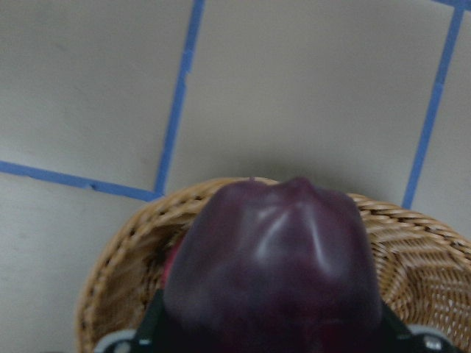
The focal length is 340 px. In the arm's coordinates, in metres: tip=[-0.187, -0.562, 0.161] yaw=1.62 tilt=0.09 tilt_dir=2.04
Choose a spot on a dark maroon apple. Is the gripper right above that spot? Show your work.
Dark maroon apple: pixel (272, 275)
Going straight down, the gripper lands at: (262, 300)
Error right in the image ≈ 0.002 m
Error up in the image ≈ 0.019 m
Image right, in the arm's axes = (cos(yaw), sin(yaw)) = (cos(1.62), sin(1.62)) = (-0.049, 0.999)
Image up, in the arm's axes = (-sin(yaw), cos(yaw)) = (-0.999, -0.049)
Move = error right × image right + error up × image up = 0.002 × (-0.049, 0.999) + 0.019 × (-0.999, -0.049) = (-0.019, 0.001) m
New position = tip + move = (-0.187, -0.562) + (-0.019, 0.001) = (-0.206, -0.561) m
Length of the move = √((-0.019)² + 0.001²) = 0.019 m
Lined up (within 0.02 m)? 0.019 < 0.02, so yes
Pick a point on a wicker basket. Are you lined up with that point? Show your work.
Wicker basket: pixel (422, 257)
Going straight down, the gripper lands at: (262, 300)
Error right in the image ≈ 0.163 m
Error up in the image ≈ -0.028 m, after correcting for the viewing angle (in raw pixels, the point is above the landing spot)
Image right, in the arm's axes = (cos(yaw), sin(yaw)) = (cos(1.62), sin(1.62)) = (-0.049, 0.999)
Image up, in the arm's axes = (-sin(yaw), cos(yaw)) = (-0.999, -0.049)
Move = error right × image right + error up × image up = 0.163 × (-0.049, 0.999) + (-0.028) × (-0.999, -0.049) = (0.020, 0.164) m
New position = tip + move = (-0.187, -0.562) + (0.020, 0.164) = (-0.167, -0.398) m
Length of the move = √(0.020² + 0.164²) = 0.165 m
Lined up (within 0.02 m)? 0.165 ≥ 0.02, so no
